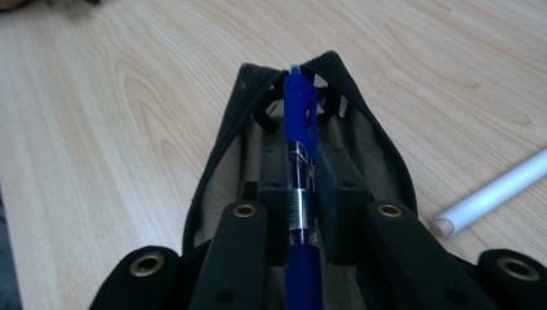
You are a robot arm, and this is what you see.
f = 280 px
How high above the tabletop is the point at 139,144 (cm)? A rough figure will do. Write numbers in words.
Zero centimetres
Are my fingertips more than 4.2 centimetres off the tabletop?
Yes
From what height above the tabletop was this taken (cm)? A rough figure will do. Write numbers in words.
Eighteen centimetres
